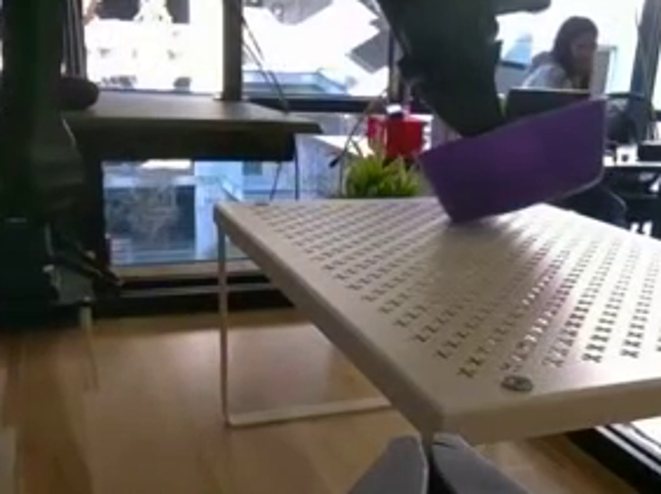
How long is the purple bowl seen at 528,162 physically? 101 mm
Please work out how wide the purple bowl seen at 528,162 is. 50 mm
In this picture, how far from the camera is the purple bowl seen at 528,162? 450 mm
